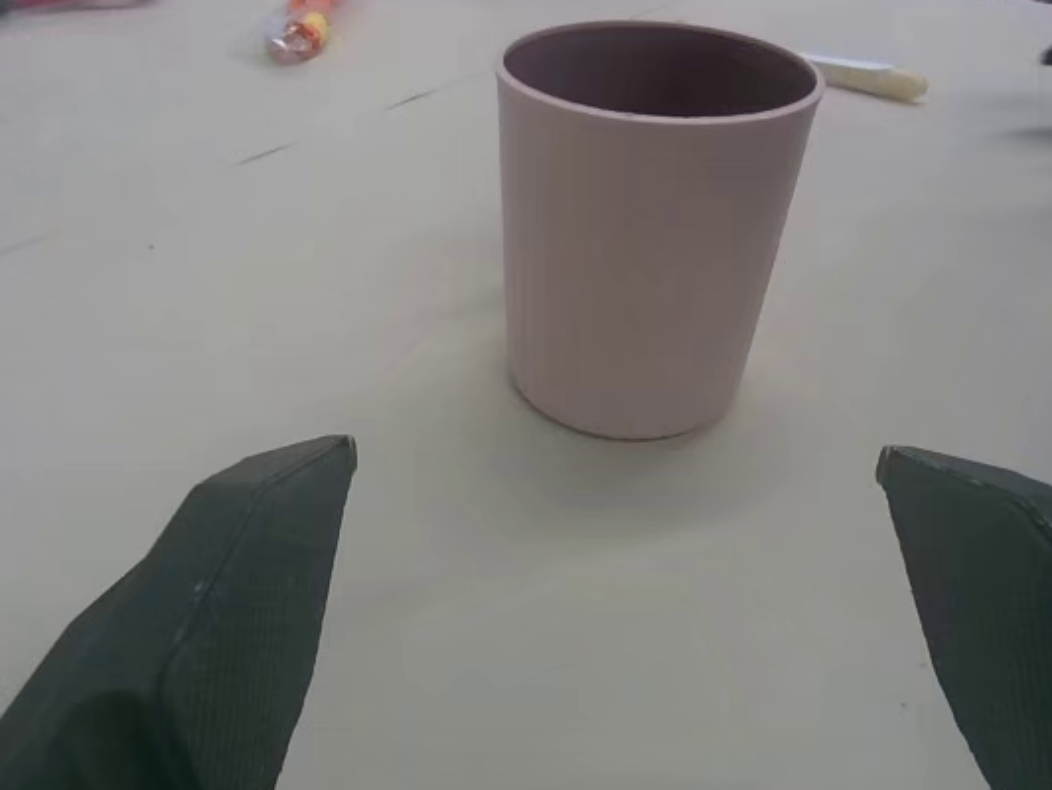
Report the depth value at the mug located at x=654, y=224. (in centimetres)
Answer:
17.3cm
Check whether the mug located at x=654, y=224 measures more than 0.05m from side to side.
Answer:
Yes
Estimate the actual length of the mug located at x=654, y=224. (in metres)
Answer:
0.111m
